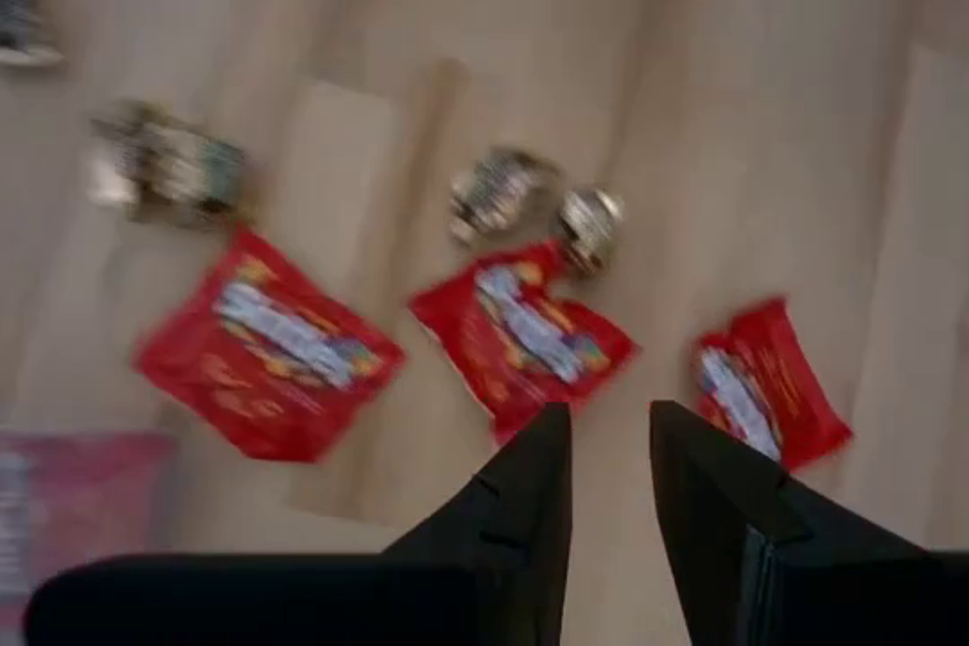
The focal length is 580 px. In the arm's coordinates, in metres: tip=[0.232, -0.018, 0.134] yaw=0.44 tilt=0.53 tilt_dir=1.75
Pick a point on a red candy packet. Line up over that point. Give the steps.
Red candy packet: at (264, 356)
Going straight down, the gripper lands at: (526, 425)
Offset right in the picture ≈ -0.104 m
Offset up in the picture ≈ 0.027 m
Picture right, in the arm's axes = (cos(yaw), sin(yaw)) = (cos(0.44), sin(0.44)) = (0.905, 0.426)
Picture up, in the arm's axes = (-sin(yaw), cos(yaw)) = (-0.426, 0.905)
Move = offset right * picture right + offset up * picture up = -0.104 * (0.905, 0.426) + 0.027 * (-0.426, 0.905) = (-0.106, -0.020) m
Goal = tip + move = (0.232, -0.018) + (-0.106, -0.020) = (0.126, -0.038) m
Length of the move = sqrt((-0.106)^2 + (-0.020)^2) = 0.108 m
Lined up to begin with (within 0.02 m)? 0.108 >= 0.02, so no
